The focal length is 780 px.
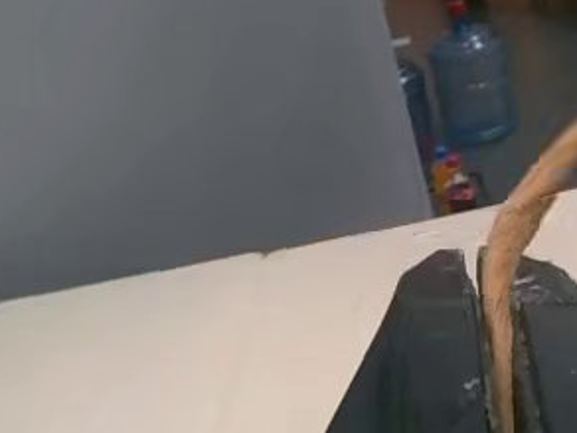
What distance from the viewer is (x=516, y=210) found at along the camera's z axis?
0.10 m

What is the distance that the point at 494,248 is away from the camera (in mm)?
87

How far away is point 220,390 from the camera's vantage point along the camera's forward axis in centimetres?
51.3

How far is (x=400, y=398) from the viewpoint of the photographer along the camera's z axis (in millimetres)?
66

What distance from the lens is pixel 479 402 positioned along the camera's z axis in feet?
0.21

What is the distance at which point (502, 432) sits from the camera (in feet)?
0.20
